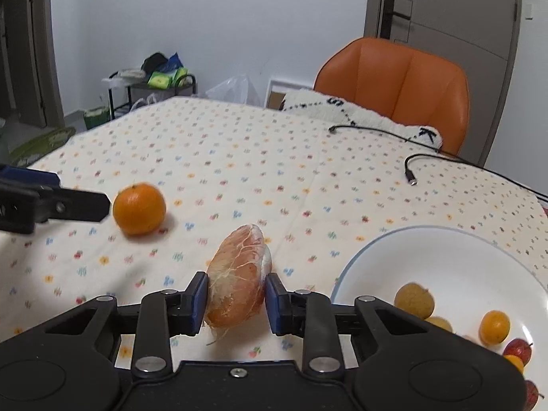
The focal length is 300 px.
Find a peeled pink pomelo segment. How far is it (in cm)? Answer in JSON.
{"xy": [239, 274], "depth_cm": 13.5}
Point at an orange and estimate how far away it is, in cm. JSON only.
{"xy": [139, 208], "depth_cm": 21.5}
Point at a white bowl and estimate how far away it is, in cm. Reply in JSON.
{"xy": [409, 229], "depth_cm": 18.5}
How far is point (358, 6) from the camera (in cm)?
120.9
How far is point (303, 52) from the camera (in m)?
1.485
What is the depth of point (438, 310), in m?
0.165
